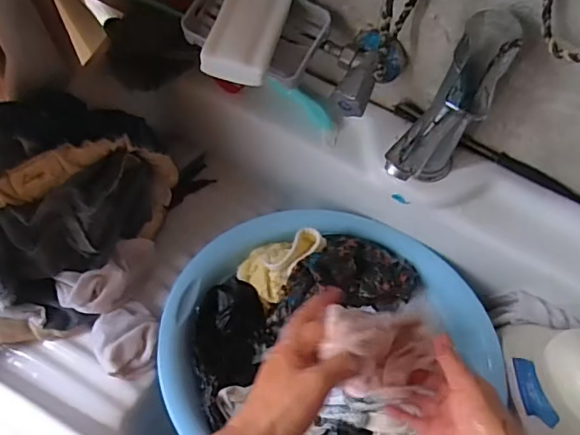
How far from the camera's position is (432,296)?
644mm

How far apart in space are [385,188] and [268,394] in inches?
11.36

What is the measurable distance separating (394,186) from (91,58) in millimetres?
402

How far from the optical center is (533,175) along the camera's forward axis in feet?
1.846

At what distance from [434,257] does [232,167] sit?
30.1 centimetres

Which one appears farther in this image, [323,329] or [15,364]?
[15,364]

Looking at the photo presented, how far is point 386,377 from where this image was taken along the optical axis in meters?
0.529

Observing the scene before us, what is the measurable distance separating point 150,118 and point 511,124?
1.486ft

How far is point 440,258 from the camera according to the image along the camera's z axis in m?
0.627

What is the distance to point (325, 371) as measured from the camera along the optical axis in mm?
385

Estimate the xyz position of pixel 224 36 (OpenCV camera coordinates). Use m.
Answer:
(-0.058, -0.161, 0.475)

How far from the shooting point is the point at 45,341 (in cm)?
57.8

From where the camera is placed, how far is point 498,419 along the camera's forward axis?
0.400 metres

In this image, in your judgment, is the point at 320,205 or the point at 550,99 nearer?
the point at 550,99

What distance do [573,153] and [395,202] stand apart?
0.183 meters

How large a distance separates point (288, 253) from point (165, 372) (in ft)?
0.629

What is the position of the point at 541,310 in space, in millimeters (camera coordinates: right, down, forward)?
(292, 109, 597)

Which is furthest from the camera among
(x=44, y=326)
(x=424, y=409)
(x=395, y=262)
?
(x=395, y=262)

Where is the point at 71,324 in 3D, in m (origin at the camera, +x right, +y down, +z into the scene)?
(-0.238, 0.117, 0.565)

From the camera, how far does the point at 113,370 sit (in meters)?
0.546

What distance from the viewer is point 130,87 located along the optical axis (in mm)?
588

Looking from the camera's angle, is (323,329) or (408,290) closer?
(323,329)

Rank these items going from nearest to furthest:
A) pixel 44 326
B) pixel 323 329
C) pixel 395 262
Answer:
pixel 323 329 < pixel 44 326 < pixel 395 262
